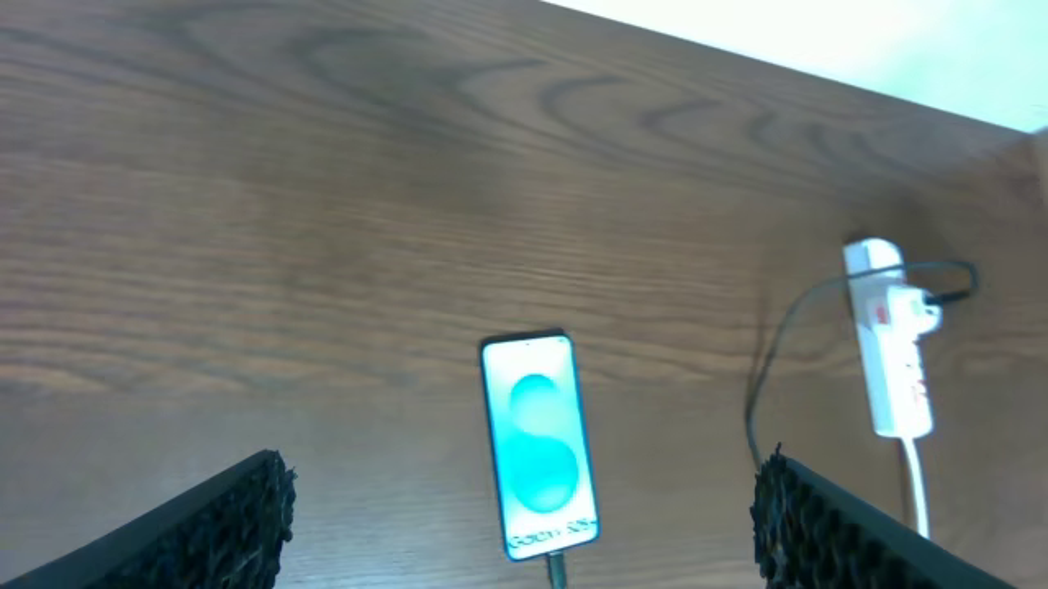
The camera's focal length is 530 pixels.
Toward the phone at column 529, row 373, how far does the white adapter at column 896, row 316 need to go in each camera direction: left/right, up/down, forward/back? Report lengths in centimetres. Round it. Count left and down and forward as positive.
+36, +4, -11
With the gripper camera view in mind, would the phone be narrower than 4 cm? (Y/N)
N
